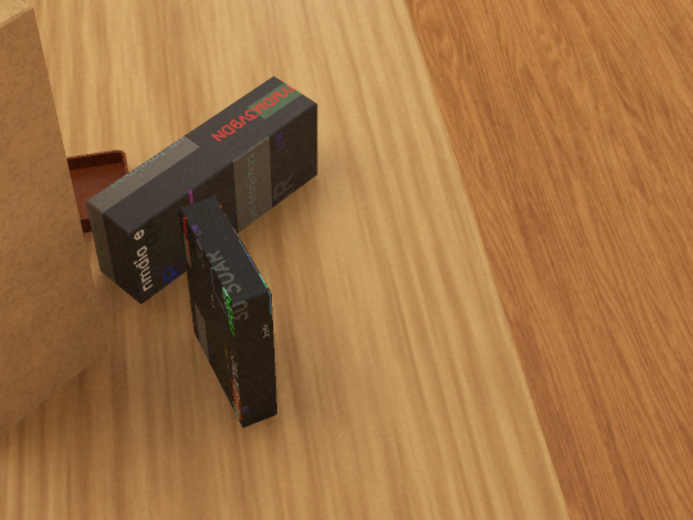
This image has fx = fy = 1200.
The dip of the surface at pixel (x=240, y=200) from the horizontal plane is 90 deg.
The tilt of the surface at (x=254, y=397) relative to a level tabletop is 90 deg.
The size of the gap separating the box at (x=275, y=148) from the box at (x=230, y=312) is 3.0 centimeters.
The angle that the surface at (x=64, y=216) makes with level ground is 90 deg.
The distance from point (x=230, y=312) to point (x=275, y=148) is 13.7 centimeters.
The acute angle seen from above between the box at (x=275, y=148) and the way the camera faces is 42 deg.
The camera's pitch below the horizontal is 49 deg.
